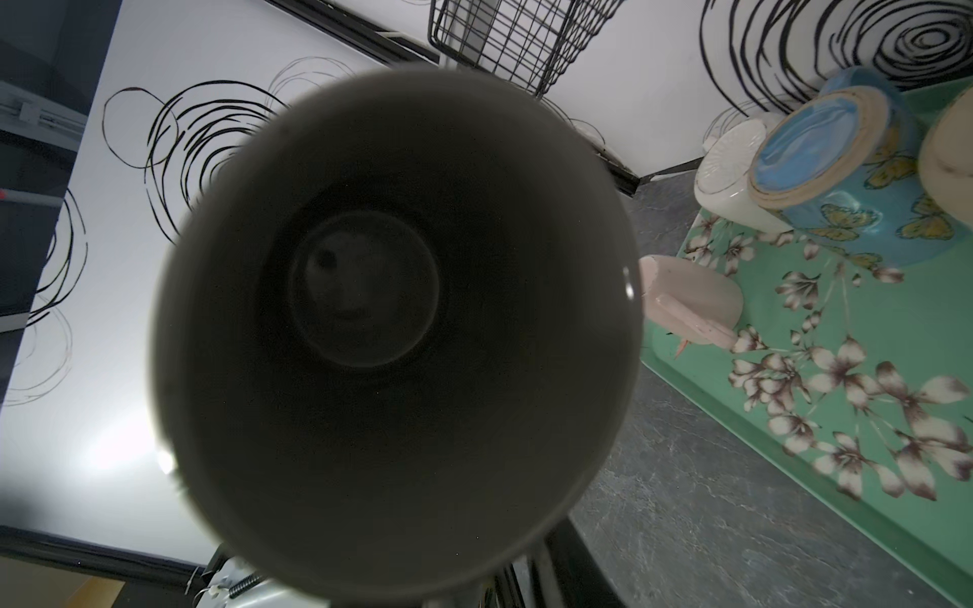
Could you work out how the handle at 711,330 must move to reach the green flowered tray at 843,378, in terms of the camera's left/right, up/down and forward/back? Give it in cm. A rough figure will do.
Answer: 5 centimeters to the right / 3 centimeters down / 8 centimeters back
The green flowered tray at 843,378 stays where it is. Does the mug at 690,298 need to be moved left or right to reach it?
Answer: Right
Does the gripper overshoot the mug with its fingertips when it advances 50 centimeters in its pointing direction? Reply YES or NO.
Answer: YES
